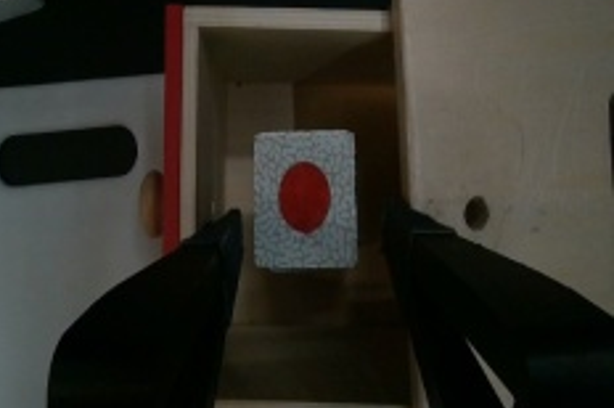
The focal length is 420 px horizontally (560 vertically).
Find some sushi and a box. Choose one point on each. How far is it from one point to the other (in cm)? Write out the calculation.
Sushi: pixel (305, 194), depth ≈ 15.6 cm
Box: pixel (506, 62), depth ≈ 14.8 cm
Offset in the image plane ≈ 8.1 cm
Depth offset = 15.6 - 14.8 = 0.8 cm
Total distance = sqrt(offset in the image plane^2 + depth offset^2) = sqrt(8.1^2 + 0.8^2) = 8.1 cm
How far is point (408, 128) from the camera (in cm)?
14.7
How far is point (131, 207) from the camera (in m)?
0.25
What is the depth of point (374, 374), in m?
0.18
